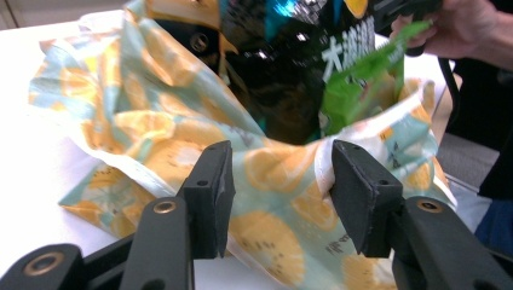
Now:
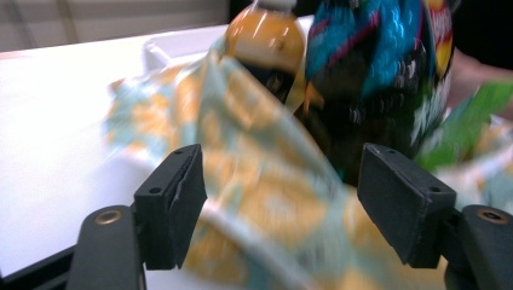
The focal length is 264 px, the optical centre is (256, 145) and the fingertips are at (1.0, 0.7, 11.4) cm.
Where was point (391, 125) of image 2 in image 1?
[301, 68]
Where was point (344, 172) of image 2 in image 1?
[264, 123]
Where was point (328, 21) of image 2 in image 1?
out of view
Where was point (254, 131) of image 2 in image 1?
[177, 89]
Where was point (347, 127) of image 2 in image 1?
[263, 76]
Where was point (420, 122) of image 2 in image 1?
[332, 64]
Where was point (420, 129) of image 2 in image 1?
[333, 71]
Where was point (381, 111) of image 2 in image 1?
[288, 55]
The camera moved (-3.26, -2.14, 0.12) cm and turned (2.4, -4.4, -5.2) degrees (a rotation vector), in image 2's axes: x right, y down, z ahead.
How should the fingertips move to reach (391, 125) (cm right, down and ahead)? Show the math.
In image 1: (301, 68)
Lens distortion: small
With the camera's turn undone = (301, 68) rotated by (-2.4, 4.4, 5.2) degrees = (328, 84)
Parallax in x = 328 − 391 = -63 px
Pixels from centre = 328 − 256 = 72 px
Depth = (focal length × move right − pixels from centre × move ahead) ÷ parallax = (264 × (-3.26) − 72 × 0.12) ÷ (-63) = (-860.64 − 8.64) ÷ (-63) = -869.28 ÷ (-63) = 13.8 cm
Right of the camera = (x − centre x) × depth ÷ focal length = (391 − 256) × 13.8 ÷ 264 = 7.1 cm
Down from the camera = (y − centre y) × depth ÷ focal length = (125 − 145) × 13.8 ÷ 264 = -1.0 cm
Offset = (right, down, depth) − fingertips = (7.1, -1.0, 13.8) − (1.0, 0.7, 11.4) = (6.1, -1.7, 2.4) cm
Would closing now pinch that exact spot? no
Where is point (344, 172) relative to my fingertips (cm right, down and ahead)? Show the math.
In image 1: (264, 123)
Lens distortion: small
With the camera's turn undone = (264, 123) rotated by (-2.4, 4.4, 5.2) degrees = (286, 136)
Parallax in x = 286 − 344 = -58 px
Pixels from centre = 286 − 256 = 30 px
Depth = (focal length × move right − pixels from centre × move ahead) ÷ parallax = (264 × (-3.26) − 30 × 0.12) ÷ (-58) = (-860.64 − 3.6) ÷ (-58) = -864.24 ÷ (-58) = 14.9 cm
Right of the camera = (x − centre x) × depth ÷ focal length = (344 − 256) × 14.9 ÷ 264 = 5.0 cm
Down from the camera = (y − centre y) × depth ÷ focal length = (172 − 145) × 14.9 ÷ 264 = 1.5 cm
Offset = (right, down, depth) − fingertips = (5.0, 1.5, 14.9) − (1.0, 0.7, 11.4) = (4.0, 0.8, 3.5) cm
Would closing now pinch that exact spot? no
